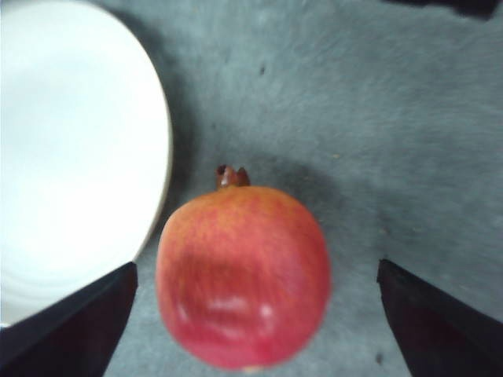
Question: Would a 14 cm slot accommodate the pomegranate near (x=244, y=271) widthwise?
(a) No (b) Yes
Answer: b

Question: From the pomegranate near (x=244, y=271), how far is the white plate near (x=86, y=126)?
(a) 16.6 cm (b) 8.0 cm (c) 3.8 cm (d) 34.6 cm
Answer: a

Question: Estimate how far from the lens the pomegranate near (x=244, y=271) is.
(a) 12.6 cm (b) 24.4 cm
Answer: a

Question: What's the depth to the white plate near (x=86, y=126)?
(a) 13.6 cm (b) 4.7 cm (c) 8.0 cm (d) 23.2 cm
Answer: d

